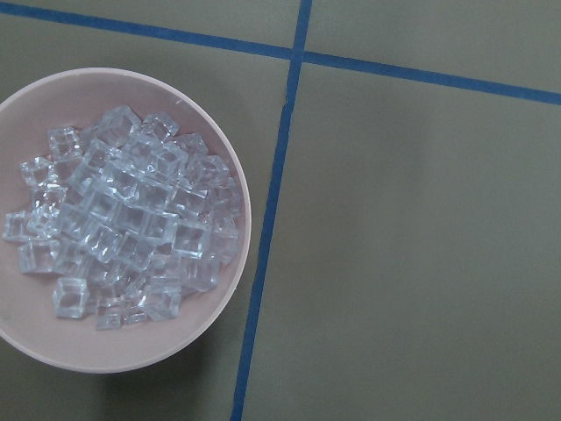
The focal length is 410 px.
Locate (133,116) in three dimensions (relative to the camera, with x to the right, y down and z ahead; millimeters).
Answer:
(-115, -72, 315)

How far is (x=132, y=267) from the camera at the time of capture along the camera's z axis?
31.4 centimetres

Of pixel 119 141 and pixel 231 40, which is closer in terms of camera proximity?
pixel 119 141

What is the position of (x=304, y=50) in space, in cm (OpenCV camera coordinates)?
(2.1, -14.2, 36.2)

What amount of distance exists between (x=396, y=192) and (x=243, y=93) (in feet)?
0.536

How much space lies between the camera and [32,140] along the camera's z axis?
12.05 inches

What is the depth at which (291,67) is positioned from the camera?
362mm

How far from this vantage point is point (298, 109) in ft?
1.189

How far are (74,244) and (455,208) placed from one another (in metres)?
0.320

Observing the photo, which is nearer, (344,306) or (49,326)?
(49,326)

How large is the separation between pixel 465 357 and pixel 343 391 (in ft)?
0.377

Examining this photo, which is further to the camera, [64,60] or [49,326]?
[64,60]

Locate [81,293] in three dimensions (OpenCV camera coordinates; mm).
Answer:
(-157, 66, 317)

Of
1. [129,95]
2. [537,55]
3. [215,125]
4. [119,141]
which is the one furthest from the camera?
[537,55]

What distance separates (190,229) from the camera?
12.06 inches

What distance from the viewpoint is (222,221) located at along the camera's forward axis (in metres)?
0.313

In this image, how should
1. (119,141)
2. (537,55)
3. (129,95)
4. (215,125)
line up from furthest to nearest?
1. (537,55)
2. (119,141)
3. (129,95)
4. (215,125)

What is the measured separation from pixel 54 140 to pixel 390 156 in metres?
0.278

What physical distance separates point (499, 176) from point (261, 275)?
231 millimetres

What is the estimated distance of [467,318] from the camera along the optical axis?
0.365 meters

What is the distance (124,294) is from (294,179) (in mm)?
170

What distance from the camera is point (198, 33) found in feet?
1.186

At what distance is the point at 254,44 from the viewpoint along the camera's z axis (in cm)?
36.2
